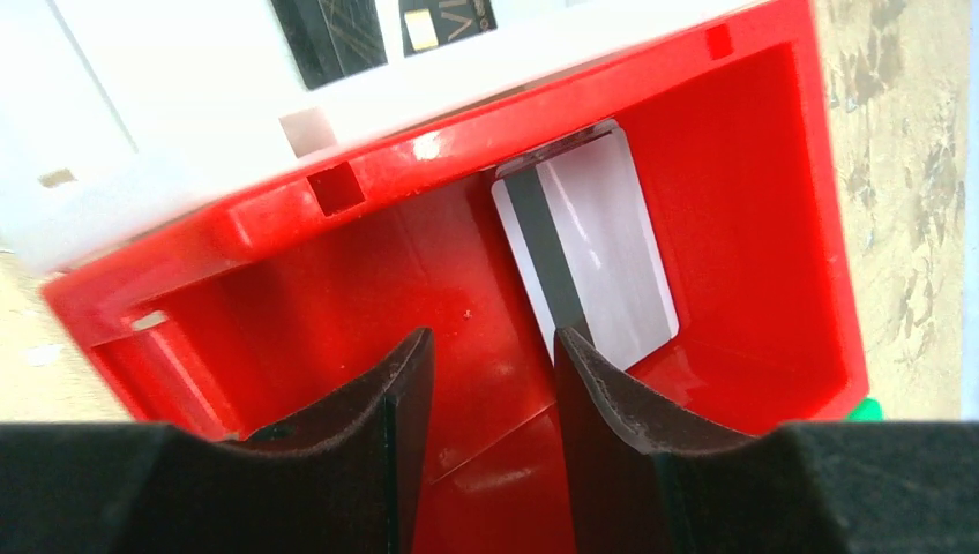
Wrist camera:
How big is the sideways gap from the hand to the red bin near (752, 173), and which way? Measure in centimeters. Round it.
Right by 8 centimeters.

How far must the end effector move forward until its tips are level with the silver-grey card near (593, 255)? Measure in centimeters. Round it.
4 centimeters.

sideways move needed to align with the silver-grey card near (593, 255)? Measure in centimeters. Round it.
Right by 4 centimeters.

The red bin near (752, 173) — how far ahead of the fingertips along the approach axis? Measure in centimeters. Round it.
4 centimeters.

